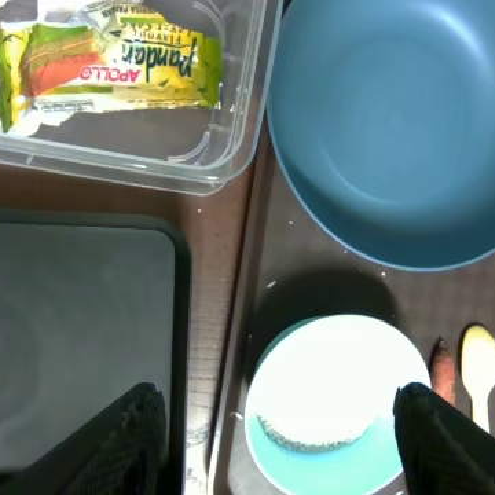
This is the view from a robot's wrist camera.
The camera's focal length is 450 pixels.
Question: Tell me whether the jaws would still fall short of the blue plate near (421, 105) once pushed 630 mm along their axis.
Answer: No

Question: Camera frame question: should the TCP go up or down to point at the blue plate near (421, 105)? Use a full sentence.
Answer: In the camera picture, the jaws need to travel toward the blue plate near (421, 105) by going up.

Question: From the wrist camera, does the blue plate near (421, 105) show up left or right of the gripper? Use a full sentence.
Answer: To center on the blue plate near (421, 105), the arm must translate right.

